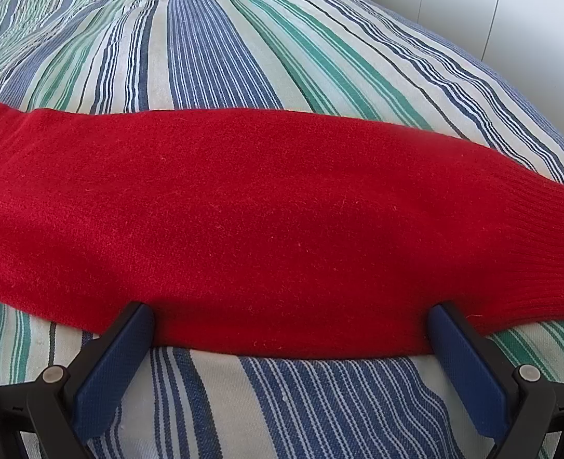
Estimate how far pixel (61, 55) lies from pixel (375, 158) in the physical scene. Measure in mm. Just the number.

343

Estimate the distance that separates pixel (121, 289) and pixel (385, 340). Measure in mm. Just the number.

88

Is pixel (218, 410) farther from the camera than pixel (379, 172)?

No

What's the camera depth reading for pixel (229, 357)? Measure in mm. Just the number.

91

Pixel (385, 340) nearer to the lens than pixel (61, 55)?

Yes

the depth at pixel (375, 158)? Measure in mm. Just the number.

121

